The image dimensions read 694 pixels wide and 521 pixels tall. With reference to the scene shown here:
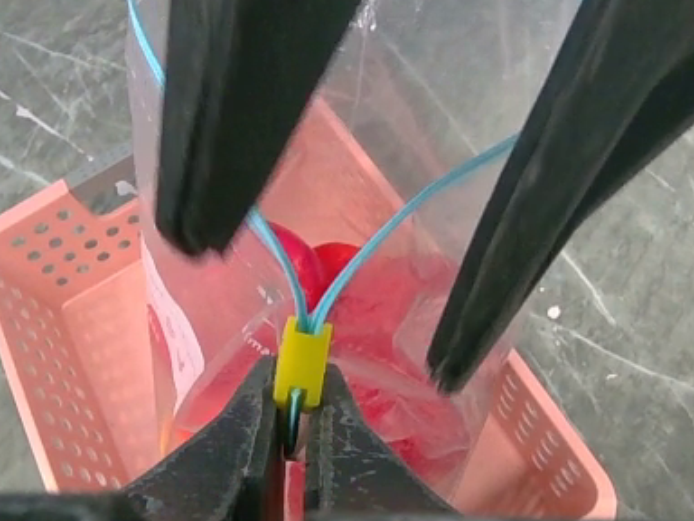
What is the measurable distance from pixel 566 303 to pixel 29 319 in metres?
0.301

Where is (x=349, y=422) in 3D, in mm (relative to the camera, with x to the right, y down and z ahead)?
(0, 25, 109)

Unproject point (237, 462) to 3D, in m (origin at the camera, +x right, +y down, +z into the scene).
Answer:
(-0.014, 0.026, 0.089)

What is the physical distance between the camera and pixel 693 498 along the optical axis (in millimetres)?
344

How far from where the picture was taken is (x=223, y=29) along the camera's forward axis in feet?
0.248

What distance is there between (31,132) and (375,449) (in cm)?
50.5

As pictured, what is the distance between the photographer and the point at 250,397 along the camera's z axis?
0.381 ft

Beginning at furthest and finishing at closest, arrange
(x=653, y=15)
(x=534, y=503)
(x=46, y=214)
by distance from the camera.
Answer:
(x=46, y=214)
(x=534, y=503)
(x=653, y=15)

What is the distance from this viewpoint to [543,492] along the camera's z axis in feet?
1.125

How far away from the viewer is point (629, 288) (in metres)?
0.398

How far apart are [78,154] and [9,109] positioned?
83 millimetres

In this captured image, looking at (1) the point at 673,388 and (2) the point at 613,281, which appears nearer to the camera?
(1) the point at 673,388

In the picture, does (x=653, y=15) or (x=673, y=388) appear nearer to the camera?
(x=653, y=15)

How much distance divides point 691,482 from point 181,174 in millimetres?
346

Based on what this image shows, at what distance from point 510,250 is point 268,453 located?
0.041 metres

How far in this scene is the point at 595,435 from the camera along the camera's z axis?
0.365 m

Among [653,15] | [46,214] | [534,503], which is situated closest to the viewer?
[653,15]

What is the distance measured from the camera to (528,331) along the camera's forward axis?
396mm

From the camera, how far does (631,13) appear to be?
7.0 cm

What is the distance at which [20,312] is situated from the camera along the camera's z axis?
385 millimetres

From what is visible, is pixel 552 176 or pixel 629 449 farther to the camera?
pixel 629 449

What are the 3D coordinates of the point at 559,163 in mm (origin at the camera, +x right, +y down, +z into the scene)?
(24, -11, 81)
